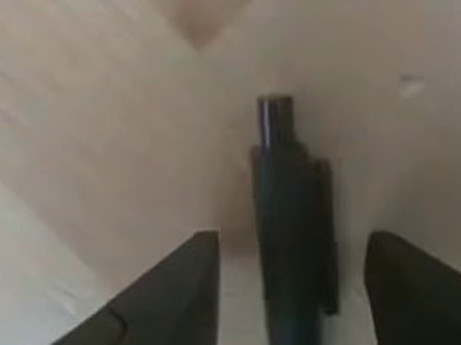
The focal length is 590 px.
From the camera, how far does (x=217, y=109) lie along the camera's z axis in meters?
0.104

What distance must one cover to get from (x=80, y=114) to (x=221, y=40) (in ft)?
0.099

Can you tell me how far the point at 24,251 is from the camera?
0.119 meters

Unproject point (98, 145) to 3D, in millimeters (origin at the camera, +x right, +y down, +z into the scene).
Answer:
(-25, -5, 110)

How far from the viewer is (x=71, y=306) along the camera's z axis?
121mm

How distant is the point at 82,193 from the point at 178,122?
0.080ft

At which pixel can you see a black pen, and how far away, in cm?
(288,272), 10.5 cm

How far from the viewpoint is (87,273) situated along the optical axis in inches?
4.64

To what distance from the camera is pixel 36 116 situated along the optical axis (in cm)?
11.1

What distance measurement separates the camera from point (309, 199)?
0.333 ft

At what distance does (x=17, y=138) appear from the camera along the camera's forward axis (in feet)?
0.370

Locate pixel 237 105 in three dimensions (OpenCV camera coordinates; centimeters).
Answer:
(0.1, -1.2, 10.3)

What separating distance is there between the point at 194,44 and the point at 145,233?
3.7 centimetres

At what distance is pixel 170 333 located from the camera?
6.5cm

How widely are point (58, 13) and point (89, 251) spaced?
0.150ft
